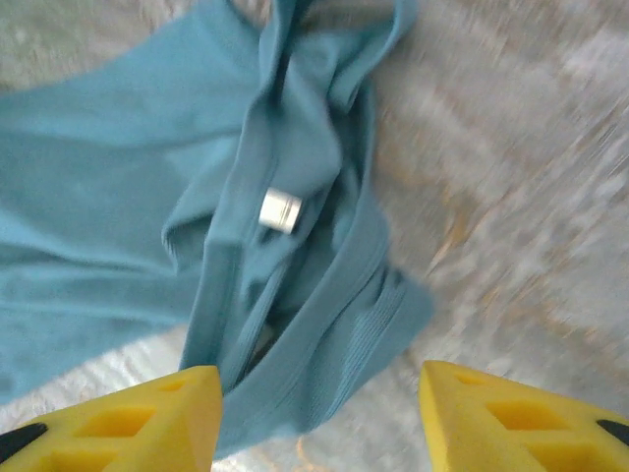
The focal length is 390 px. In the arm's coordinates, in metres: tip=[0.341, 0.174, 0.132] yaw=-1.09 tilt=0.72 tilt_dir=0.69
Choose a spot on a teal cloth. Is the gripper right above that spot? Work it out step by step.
Teal cloth: at (141, 162)
Where the gripper would land: (354, 361)
Gap right in the picture ≈ -0.128 m
Gap up in the picture ≈ 0.118 m
Picture right, in the arm's axes = (cos(yaw), sin(yaw)) = (cos(-1.09), sin(-1.09)) = (0.462, -0.887)
Picture up, in the arm's axes = (-sin(yaw), cos(yaw)) = (0.887, 0.462)
Move = gap right * picture right + gap up * picture up = -0.128 * (0.462, -0.887) + 0.118 * (0.887, 0.462) = (0.046, 0.168) m
New position = tip + move = (0.341, 0.174) + (0.046, 0.168) = (0.387, 0.342) m
Distance to move = sqrt(0.046^2 + 0.168^2) = 0.174 m
Lined up (within 0.02 m)? 0.174 >= 0.02, so no
